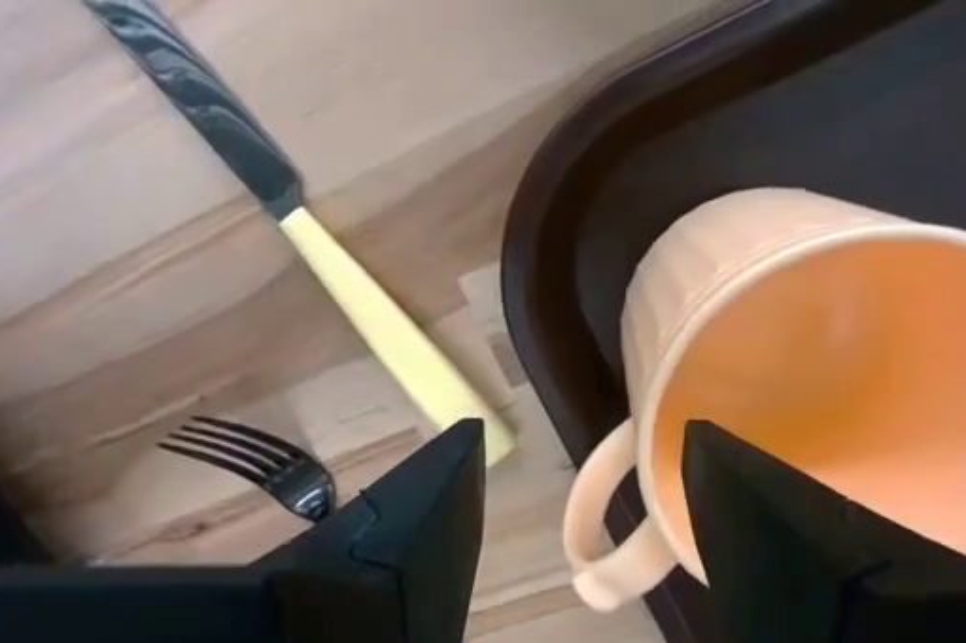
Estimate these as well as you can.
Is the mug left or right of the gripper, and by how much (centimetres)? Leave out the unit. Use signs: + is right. 8.4
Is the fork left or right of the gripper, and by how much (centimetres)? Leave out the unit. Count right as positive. -13.4
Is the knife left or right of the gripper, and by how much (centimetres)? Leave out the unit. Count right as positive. -4.6
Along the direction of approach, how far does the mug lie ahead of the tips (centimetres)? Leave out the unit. 8.1
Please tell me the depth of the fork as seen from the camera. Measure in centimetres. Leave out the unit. 23.8
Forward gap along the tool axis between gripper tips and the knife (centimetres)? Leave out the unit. 9.7
